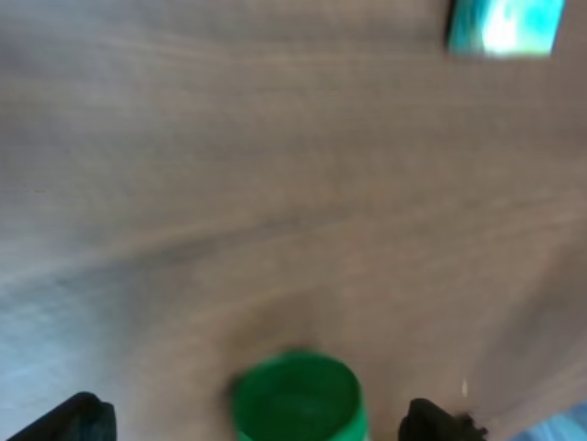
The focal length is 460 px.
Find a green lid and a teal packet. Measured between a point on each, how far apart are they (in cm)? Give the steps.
Green lid: pixel (301, 424), depth: about 21.7 cm
Teal packet: pixel (499, 27), depth: about 21.6 cm
Difference in the image plane: about 21.0 cm
Depth difference = 21.7 - 21.6 = 0.1 cm
Total distance = sqrt(difference in the image plane^2 + depth difference^2) = sqrt(21.0^2 + 0.1^2) = 21.0 cm
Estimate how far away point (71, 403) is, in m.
0.086
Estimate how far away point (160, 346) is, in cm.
21.8
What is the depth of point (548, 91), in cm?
29.0
